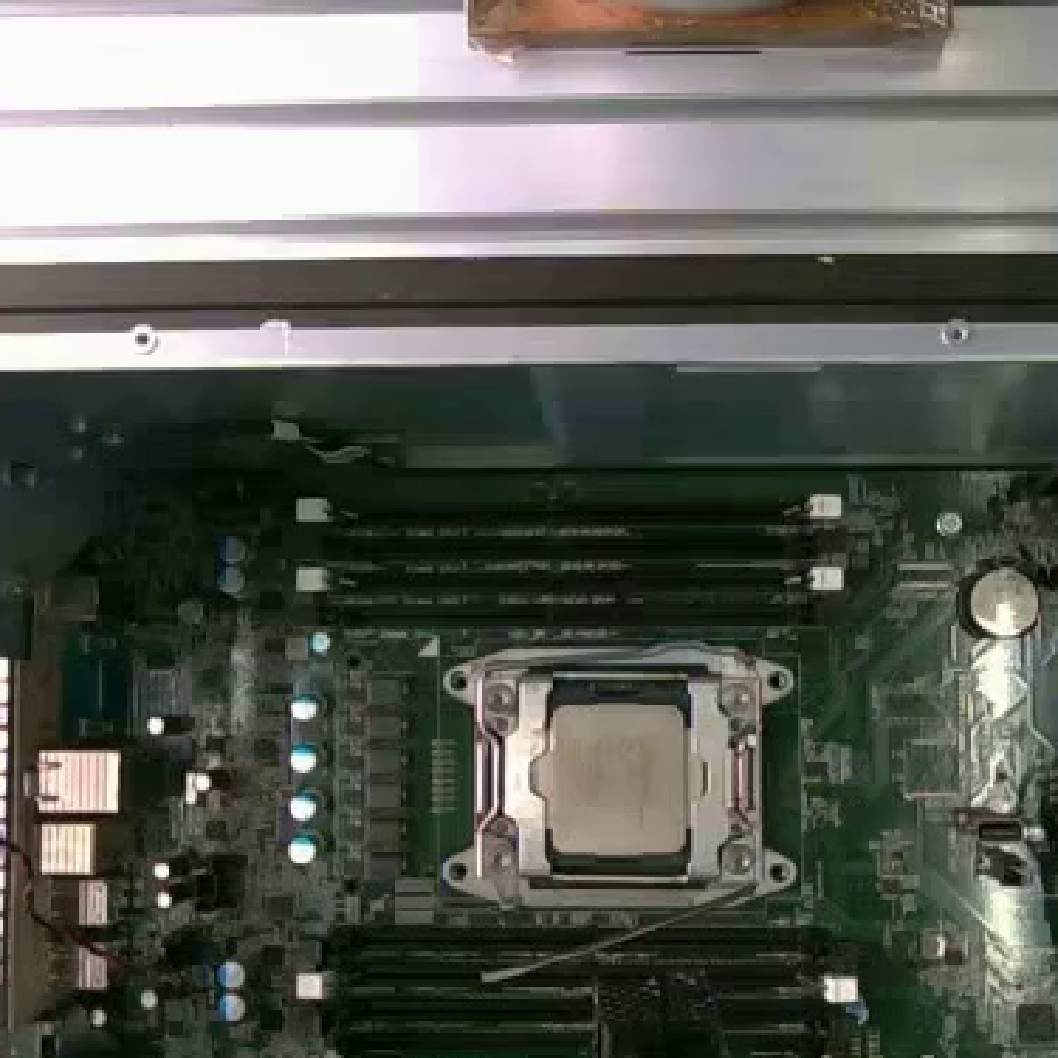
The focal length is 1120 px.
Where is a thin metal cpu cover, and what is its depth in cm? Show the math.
Pixel: (616, 672)
Endpoints: (475, 777), (760, 777)
Apparent size = 760 - 475 = 285 px
Real size ~ 8.2 cm
Depth = focal length * real size / apparent size = 1120 * 8.2 / 285 = 32.2 cm
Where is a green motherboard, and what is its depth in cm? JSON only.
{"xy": [938, 754], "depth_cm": 32.9}
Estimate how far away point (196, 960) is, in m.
0.325
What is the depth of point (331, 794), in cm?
32.9
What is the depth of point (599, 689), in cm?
32.6
